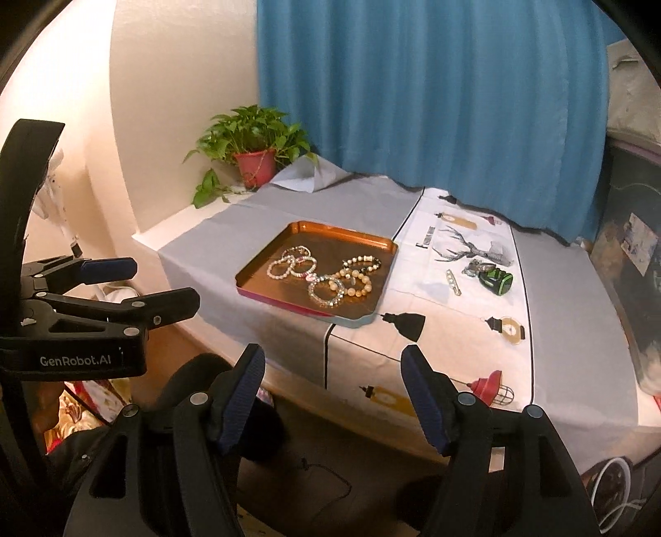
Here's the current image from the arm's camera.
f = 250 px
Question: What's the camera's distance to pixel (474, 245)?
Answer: It's roughly 55.7 cm from the lens.

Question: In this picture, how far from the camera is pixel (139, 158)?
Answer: About 53.1 cm.

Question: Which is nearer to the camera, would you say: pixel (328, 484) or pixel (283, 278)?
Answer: Pixel (283, 278).

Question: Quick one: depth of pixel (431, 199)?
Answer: It's about 77.6 cm away.

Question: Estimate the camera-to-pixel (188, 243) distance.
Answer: Maybe 56.8 cm.

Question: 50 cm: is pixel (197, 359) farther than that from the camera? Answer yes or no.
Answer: no

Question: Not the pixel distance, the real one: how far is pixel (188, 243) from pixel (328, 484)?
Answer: Somewhere around 76.7 cm.

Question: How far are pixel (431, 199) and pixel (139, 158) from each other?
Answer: Best guess: 94.0 cm.

